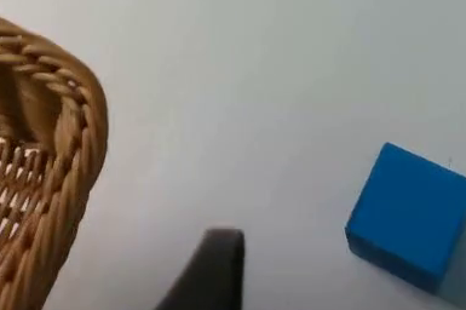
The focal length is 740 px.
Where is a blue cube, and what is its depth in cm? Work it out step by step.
Location: (409, 216)
Edge pixels: (386, 270), (434, 162)
Size in pixels = sqrt((434 - 386)^2 + (270 - 162)^2) = 118 px
Actual size ≈ 6.3 cm
Distance = focal length * actual size / size in pixels = 740 * 6.3 / 118 = 39.5 cm
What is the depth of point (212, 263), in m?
0.102
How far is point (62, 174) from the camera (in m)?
0.279
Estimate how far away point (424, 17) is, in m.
0.463
